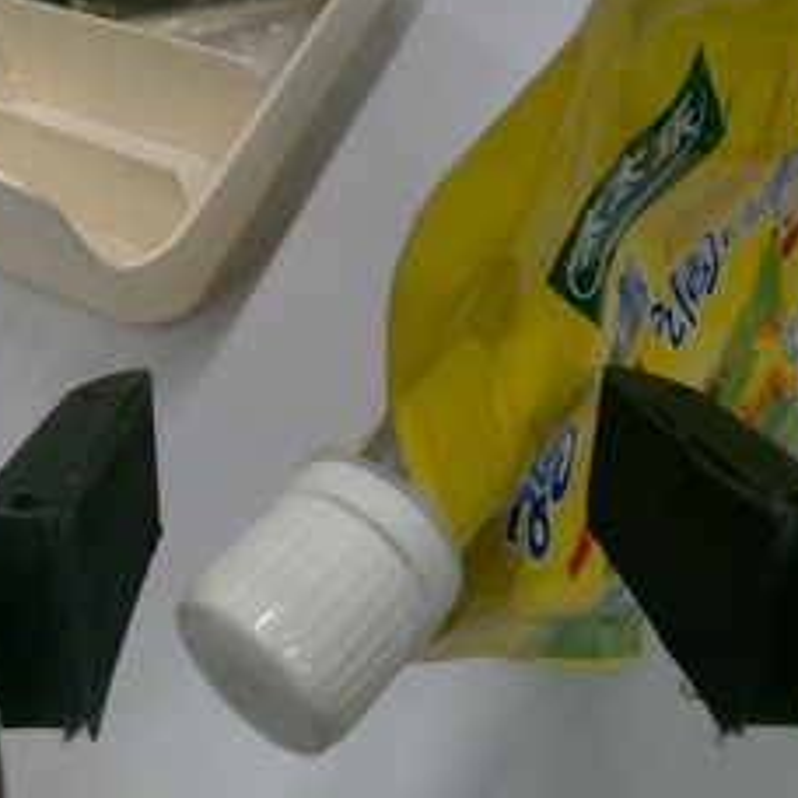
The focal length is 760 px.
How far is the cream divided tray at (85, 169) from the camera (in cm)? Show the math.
Real size ≈ 10.5 cm
Edges: (68, 8), (68, 299)
Size in the image = 299 − 8 = 291 px
Distance from the camera = focal length × real size / size in the image = 760 × 10.5 / 291 = 27.4 cm
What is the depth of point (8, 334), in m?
0.289
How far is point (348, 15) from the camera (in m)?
0.300
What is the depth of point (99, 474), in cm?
7.8
